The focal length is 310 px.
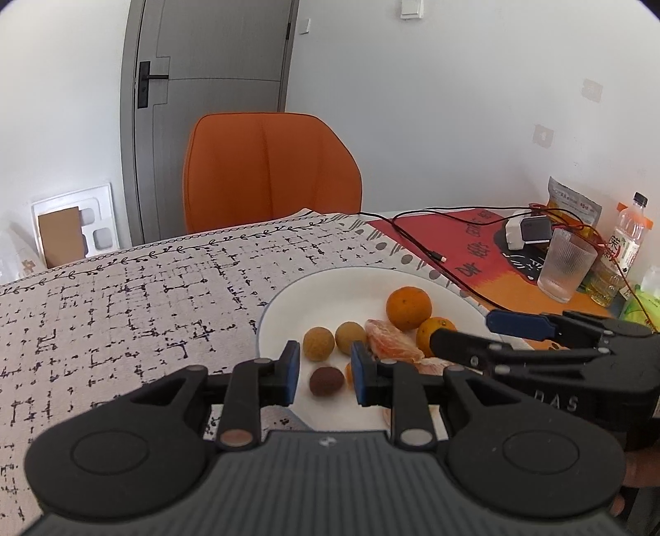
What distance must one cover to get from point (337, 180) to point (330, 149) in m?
0.087

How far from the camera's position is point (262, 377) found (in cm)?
9.8

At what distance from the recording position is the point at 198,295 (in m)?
0.289

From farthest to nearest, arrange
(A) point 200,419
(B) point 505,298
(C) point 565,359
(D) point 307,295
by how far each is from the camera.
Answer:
(B) point 505,298, (D) point 307,295, (C) point 565,359, (A) point 200,419

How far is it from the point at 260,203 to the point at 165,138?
95.7 cm

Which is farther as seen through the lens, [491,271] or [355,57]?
[355,57]

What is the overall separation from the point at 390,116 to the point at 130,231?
1.337 m

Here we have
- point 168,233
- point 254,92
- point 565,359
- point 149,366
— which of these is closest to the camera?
point 565,359

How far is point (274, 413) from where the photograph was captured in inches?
7.71

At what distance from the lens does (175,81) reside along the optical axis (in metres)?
1.110

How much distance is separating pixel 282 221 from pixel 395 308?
0.863 ft

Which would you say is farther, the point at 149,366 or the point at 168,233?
the point at 168,233

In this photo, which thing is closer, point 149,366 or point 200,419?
point 200,419

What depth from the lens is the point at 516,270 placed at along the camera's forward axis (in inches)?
18.08

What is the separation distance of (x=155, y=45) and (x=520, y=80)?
4.774 feet

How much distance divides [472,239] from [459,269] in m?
0.151

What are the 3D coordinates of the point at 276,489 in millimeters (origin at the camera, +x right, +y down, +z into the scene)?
(-9, 38, 44)

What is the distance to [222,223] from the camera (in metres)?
0.599

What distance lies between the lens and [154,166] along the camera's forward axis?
1.270 metres

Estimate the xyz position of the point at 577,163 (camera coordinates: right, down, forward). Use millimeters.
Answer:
(605, -270, 518)

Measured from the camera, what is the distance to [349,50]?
3.356 feet

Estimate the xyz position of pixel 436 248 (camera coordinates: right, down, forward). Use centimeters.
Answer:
(17.7, -4.3, 47.6)

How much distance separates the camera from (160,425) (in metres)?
0.057
